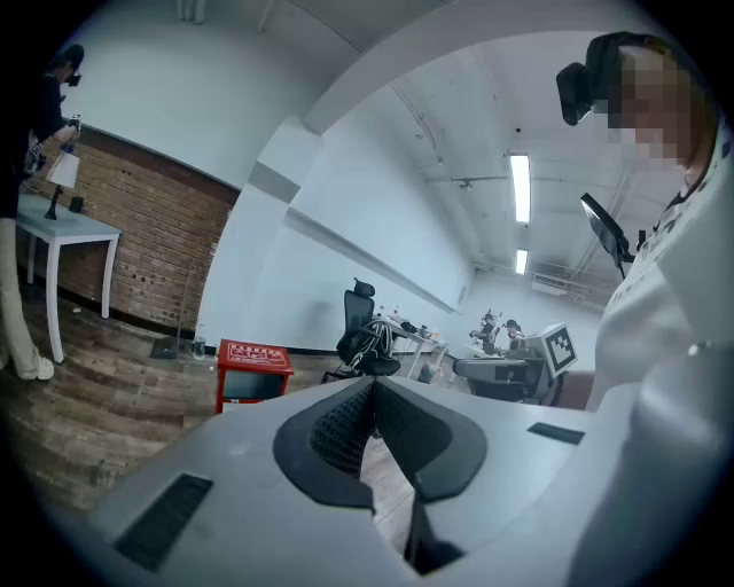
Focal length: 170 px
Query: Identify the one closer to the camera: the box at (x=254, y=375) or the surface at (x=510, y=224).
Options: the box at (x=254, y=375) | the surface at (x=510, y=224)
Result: the box at (x=254, y=375)
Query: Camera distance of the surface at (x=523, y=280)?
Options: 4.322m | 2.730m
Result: 4.322m
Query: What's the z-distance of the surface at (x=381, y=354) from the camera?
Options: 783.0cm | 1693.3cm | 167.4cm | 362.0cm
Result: 167.4cm
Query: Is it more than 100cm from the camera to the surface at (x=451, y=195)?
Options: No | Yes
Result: Yes
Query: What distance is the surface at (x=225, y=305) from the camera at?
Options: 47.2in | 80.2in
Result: 47.2in
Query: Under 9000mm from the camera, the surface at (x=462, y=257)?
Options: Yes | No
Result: Yes
